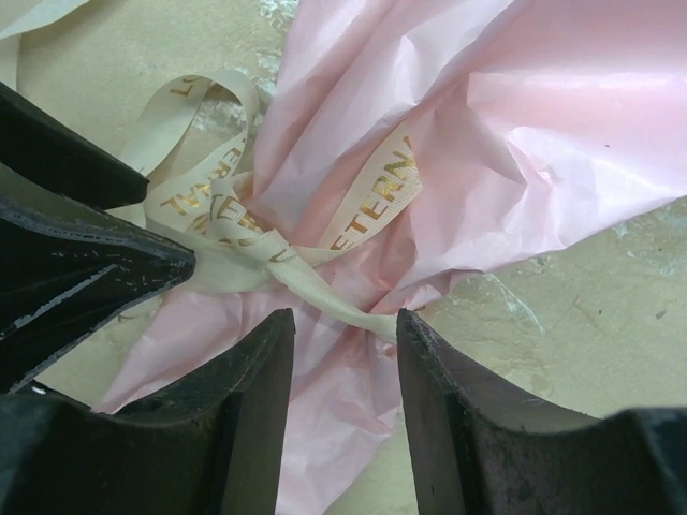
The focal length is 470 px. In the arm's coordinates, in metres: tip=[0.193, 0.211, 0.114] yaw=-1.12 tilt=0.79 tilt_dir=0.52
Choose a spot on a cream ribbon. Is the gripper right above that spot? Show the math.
Cream ribbon: pixel (192, 209)
Where the gripper would land: (350, 325)
Gap right in the image ≈ -0.070 m
Gap up in the image ≈ 0.048 m
Image right, in the arm's axes = (cos(yaw), sin(yaw)) = (cos(-1.12), sin(-1.12)) = (0.436, -0.900)
Image up, in the arm's axes = (-sin(yaw), cos(yaw)) = (0.900, 0.436)
Move = gap right × image right + gap up × image up = -0.070 × (0.436, -0.900) + 0.048 × (0.900, 0.436) = (0.013, 0.084) m
New position = tip + move = (0.193, 0.211) + (0.013, 0.084) = (0.206, 0.295) m
Length of the move = √(0.013² + 0.084²) = 0.085 m
Lined up (within 0.02 m)? 0.085 ≥ 0.02, so no
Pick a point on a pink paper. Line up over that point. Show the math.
Pink paper: pixel (590, 107)
Where the gripper would land: (350, 325)
Gap right in the image ≈ 0.077 m
Gap up in the image ≈ 0.075 m
Image right, in the arm's axes = (cos(yaw), sin(yaw)) = (cos(-1.12), sin(-1.12)) = (0.436, -0.900)
Image up, in the arm's axes = (-sin(yaw), cos(yaw)) = (0.900, 0.436)
Move = gap right × image right + gap up × image up = 0.077 × (0.436, -0.900) + 0.075 × (0.900, 0.436) = (0.101, -0.037) m
New position = tip + move = (0.193, 0.211) + (0.101, -0.037) = (0.294, 0.174) m
Length of the move = √(0.101² + (-0.037)²) = 0.108 m
Lined up before moving (within 0.02 m)? 0.108 ≥ 0.02, so no
